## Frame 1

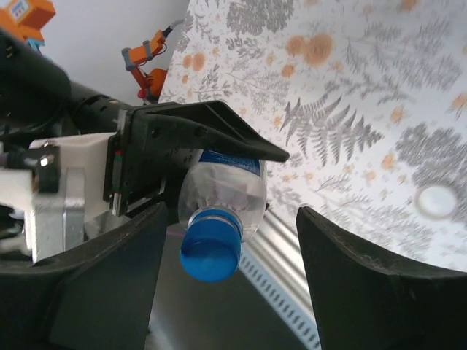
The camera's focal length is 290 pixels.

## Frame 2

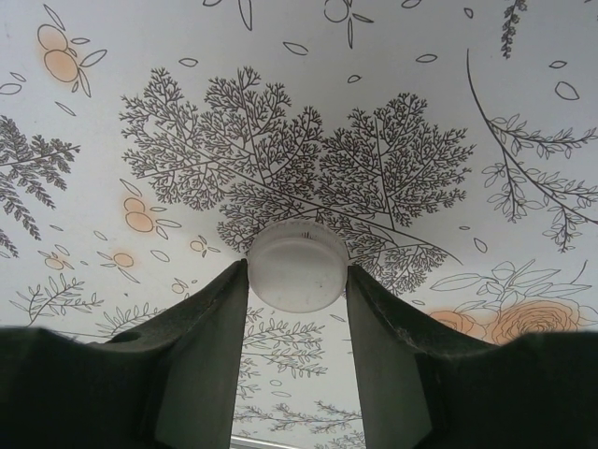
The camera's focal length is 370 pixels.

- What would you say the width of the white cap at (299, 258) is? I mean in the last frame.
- 3.8 cm
